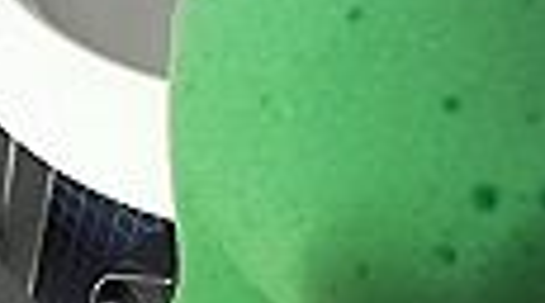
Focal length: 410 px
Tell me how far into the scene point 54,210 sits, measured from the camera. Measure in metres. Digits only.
1.025
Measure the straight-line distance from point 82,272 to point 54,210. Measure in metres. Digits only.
0.171
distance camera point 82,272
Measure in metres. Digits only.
1.031
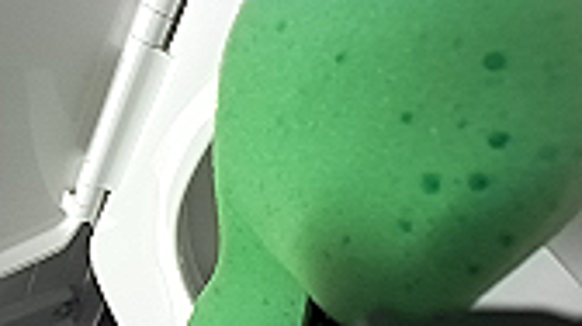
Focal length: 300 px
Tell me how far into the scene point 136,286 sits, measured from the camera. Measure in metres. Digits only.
0.271
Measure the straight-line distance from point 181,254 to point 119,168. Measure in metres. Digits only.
0.090
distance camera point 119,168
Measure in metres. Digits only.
0.252
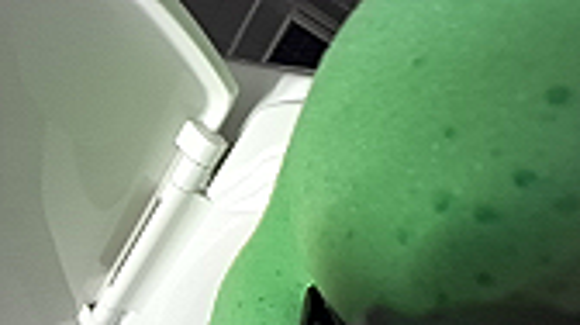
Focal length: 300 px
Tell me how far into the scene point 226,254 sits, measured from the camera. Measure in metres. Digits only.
0.214
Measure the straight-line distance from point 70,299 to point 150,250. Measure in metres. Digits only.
0.091
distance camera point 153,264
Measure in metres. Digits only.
0.232
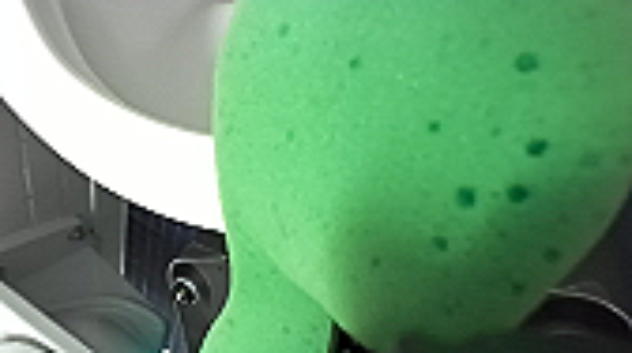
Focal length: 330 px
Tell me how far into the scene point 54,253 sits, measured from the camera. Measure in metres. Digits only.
0.846
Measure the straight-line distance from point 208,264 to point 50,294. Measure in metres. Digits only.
0.553
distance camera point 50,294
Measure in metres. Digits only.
0.797
